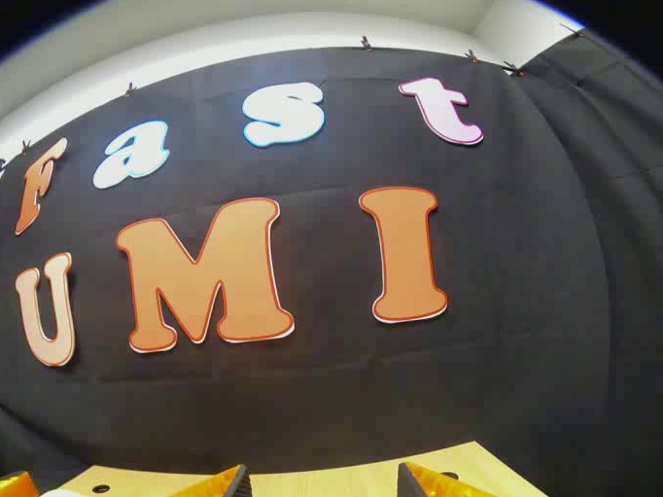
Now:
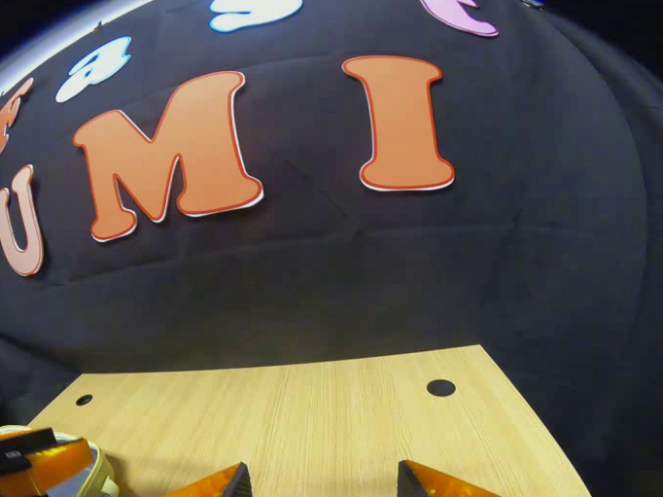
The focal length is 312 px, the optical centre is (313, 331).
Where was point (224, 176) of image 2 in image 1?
[261, 308]
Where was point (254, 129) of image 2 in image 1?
[286, 263]
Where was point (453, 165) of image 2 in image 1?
[446, 293]
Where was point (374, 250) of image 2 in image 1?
[384, 371]
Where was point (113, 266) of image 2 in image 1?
[147, 376]
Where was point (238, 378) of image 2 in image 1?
[260, 484]
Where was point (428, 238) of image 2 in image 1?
[428, 357]
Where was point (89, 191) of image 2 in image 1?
[131, 299]
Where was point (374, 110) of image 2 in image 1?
[384, 246]
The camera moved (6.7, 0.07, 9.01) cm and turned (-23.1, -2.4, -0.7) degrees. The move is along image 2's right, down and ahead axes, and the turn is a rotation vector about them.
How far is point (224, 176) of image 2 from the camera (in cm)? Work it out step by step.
Match in image 1: (261, 308)
Lens distortion: too large to triangulate
Depth: about 42.9 cm
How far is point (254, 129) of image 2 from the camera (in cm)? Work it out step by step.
Match in image 1: (286, 263)
Lens distortion: too large to triangulate
Depth: about 38.2 cm
